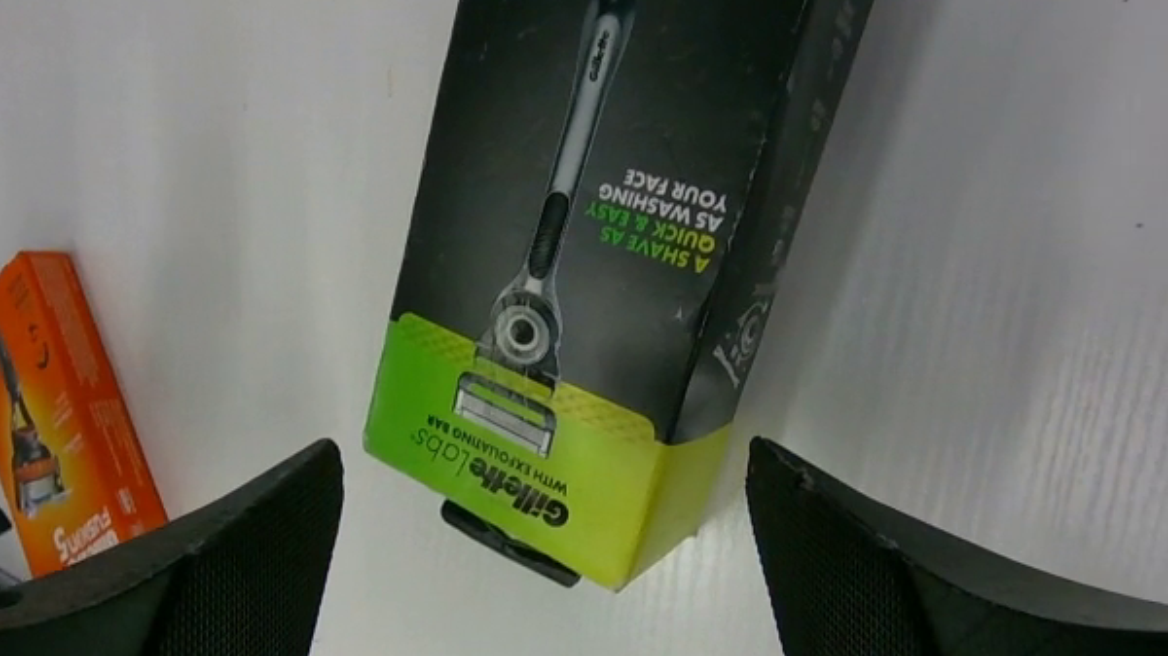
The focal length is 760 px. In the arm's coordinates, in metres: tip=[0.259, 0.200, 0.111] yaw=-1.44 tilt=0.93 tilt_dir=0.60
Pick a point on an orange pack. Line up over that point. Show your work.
Orange pack: pixel (74, 473)
Spot straight below the gripper: (642, 426)
Error right in the image ≈ -0.332 m
Error up in the image ≈ -0.056 m
Image right, in the arm's axes = (cos(yaw), sin(yaw)) = (cos(-1.44), sin(-1.44)) = (0.130, -0.991)
Image up, in the arm's axes = (-sin(yaw), cos(yaw)) = (0.991, 0.130)
Move = error right × image right + error up × image up = -0.332 × (0.130, -0.991) + (-0.056) × (0.991, 0.130) = (-0.099, 0.322) m
New position = tip + move = (0.259, 0.200) + (-0.099, 0.322) = (0.160, 0.522) m
Length of the move = √((-0.099)² + 0.322²) = 0.337 m
Lined up to begin with (within 0.02 m)? 0.337 ≥ 0.02, so no
